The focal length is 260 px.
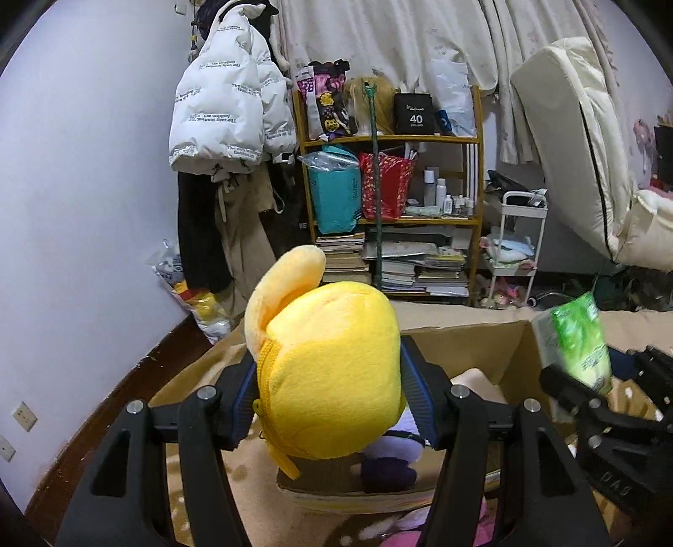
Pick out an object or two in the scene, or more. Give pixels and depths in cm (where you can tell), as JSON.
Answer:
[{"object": "green tissue pack", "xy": [578, 341]}, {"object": "yellow plush toy", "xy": [332, 375], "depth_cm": 8.5}, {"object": "patterned blanket", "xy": [253, 505]}, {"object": "open cardboard box", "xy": [475, 341], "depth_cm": 23.3}, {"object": "white-and-purple plush", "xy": [393, 452], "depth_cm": 18.3}]

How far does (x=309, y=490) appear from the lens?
112mm

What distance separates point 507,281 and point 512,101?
0.893 meters

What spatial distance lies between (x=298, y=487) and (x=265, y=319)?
0.365ft

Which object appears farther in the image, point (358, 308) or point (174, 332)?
point (174, 332)

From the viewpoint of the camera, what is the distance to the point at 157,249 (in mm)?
901

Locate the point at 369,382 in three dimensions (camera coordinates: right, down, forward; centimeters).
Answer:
(1.3, 3.9, 8.7)

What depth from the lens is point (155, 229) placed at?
34.88 inches

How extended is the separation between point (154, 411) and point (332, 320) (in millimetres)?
73

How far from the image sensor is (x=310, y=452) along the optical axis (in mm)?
83

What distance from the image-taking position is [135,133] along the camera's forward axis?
703 mm

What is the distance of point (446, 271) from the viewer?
3.454 ft

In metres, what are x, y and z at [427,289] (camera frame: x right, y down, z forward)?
(0.412, 0.066, 1.071)

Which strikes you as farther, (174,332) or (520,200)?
(174,332)

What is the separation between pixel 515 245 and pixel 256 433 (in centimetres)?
102.1

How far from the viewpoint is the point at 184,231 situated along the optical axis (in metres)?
0.827

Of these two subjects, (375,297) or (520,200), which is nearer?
(375,297)

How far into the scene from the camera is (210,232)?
2.830 feet
